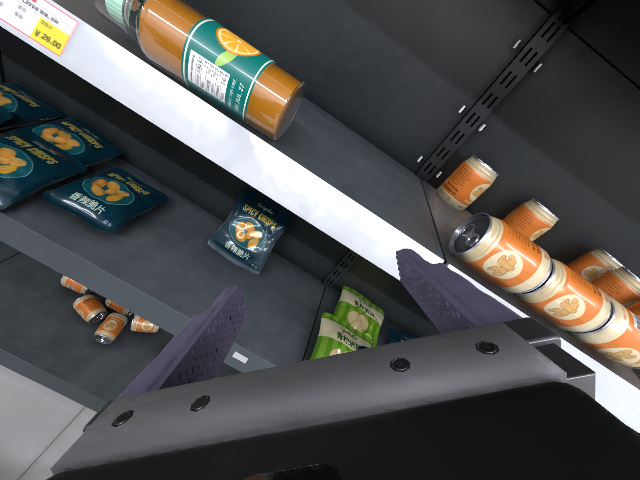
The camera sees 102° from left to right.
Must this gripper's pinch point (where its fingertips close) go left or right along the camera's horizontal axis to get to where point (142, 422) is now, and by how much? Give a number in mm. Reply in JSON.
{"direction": "left", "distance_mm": 43}

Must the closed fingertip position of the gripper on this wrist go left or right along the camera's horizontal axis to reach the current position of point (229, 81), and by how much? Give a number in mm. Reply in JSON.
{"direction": "left", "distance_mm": 85}

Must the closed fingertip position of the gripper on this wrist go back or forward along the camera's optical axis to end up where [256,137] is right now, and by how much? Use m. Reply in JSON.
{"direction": "forward", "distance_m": 0.091}

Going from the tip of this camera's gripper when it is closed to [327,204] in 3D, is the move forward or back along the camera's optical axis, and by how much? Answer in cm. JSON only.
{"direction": "forward", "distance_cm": 10.3}

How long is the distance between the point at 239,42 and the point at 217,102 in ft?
0.191

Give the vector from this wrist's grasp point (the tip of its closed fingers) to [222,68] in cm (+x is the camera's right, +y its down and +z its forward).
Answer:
(-9.0, -18.9, 5.7)

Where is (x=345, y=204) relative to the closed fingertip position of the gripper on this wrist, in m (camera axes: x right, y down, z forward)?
(0.028, -0.070, 0.104)

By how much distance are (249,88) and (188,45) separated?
0.206 ft

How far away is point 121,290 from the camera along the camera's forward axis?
49.3 centimetres

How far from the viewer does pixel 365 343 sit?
62.8cm

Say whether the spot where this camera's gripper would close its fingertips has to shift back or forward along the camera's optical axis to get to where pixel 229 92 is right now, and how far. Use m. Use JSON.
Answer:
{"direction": "forward", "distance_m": 0.067}

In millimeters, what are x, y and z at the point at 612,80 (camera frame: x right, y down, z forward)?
(467, -255, 414)

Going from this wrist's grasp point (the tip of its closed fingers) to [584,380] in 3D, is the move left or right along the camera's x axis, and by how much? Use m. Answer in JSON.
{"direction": "right", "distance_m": 0.063}

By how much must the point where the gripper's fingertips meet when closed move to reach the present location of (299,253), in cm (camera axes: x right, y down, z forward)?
(-5.8, 0.8, 55.5)

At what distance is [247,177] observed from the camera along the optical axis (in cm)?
27.8

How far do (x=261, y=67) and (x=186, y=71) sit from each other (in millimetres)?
73

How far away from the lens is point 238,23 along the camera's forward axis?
48.6 centimetres

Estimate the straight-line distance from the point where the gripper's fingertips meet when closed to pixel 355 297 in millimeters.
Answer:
563

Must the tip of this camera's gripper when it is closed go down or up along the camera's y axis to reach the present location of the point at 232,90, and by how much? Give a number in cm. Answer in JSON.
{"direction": "up", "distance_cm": 17.4}

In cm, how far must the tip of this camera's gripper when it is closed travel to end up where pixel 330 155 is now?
22.6
